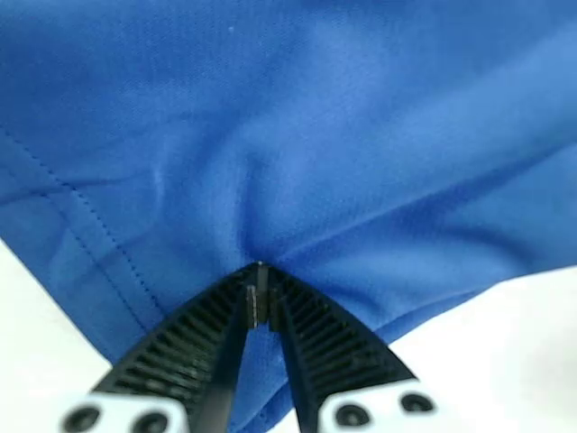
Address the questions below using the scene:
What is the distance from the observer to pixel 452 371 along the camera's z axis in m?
0.132

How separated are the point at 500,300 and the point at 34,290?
14.3cm

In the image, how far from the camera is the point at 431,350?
0.424 ft

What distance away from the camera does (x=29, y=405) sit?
14.2cm

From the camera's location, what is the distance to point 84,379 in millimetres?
139

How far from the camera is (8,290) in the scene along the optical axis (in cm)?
12.5

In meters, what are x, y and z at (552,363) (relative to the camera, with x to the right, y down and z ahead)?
(0.084, 0.047, 0.130)

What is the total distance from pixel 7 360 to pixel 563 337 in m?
0.179

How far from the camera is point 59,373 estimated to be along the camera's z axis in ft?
0.448

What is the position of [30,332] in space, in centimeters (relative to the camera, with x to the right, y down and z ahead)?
(-8.2, 3.7, 13.0)

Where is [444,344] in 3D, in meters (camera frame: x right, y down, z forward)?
(0.049, 0.040, 0.128)

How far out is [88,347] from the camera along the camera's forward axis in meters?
0.135

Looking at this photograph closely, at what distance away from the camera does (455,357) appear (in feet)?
0.426

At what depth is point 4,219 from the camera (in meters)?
0.115
